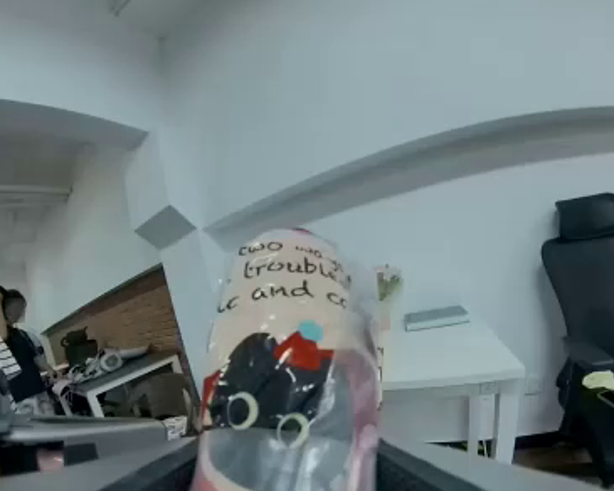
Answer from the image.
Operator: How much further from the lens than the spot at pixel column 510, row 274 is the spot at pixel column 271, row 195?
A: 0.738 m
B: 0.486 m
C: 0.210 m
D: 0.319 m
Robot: D
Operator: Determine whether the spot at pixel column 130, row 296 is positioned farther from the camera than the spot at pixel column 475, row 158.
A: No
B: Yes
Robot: B
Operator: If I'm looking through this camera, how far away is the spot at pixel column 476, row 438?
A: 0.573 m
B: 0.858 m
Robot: B
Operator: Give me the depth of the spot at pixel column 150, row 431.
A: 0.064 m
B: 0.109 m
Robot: B
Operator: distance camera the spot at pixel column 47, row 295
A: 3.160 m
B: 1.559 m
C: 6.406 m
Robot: A
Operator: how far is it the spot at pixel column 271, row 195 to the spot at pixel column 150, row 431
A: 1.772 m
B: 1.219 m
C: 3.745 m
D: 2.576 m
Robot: B
